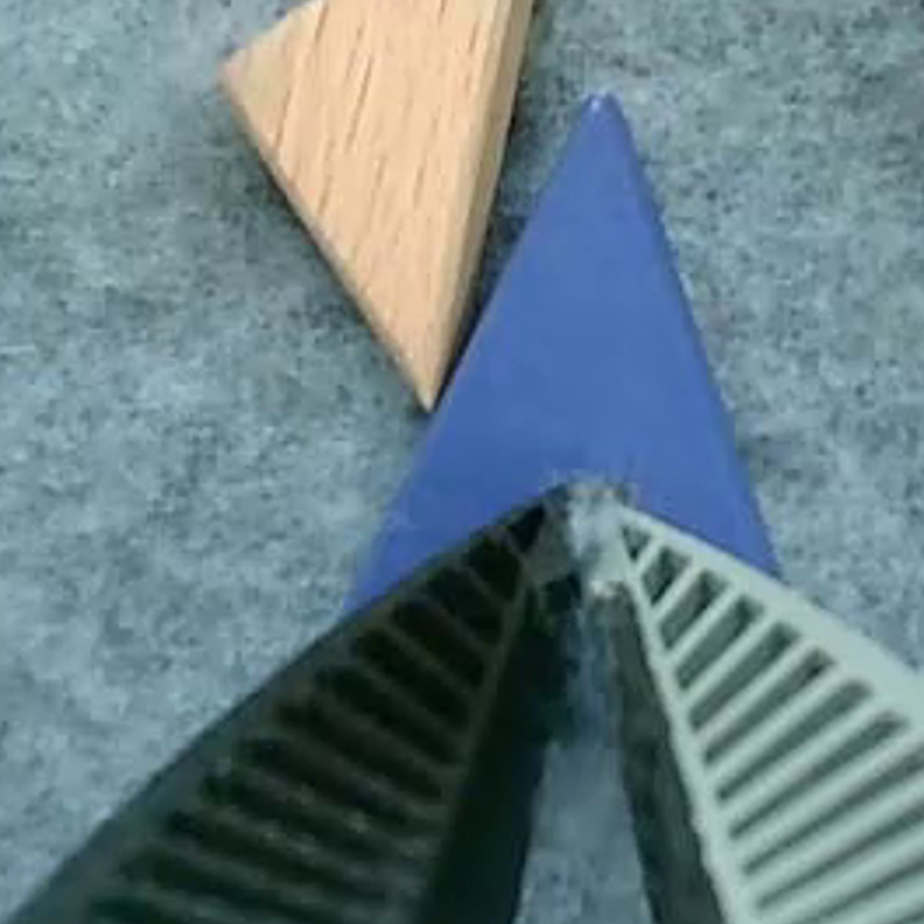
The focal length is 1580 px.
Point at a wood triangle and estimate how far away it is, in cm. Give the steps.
Position in the image: (411, 110)
Opposite edges: (226, 64), (510, 127)
Size in pixels = sqrt((510 - 226)^2 + (127 - 64)^2) = 291 px
Actual size ≈ 2.4 cm
Depth = focal length * actual size / size in pixels = 1580 * 2.4 / 291 = 13.0 cm
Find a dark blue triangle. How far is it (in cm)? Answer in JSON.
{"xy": [582, 355], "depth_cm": 13.0}
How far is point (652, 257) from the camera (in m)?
0.13
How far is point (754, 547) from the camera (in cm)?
12.9
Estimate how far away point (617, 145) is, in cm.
13.3
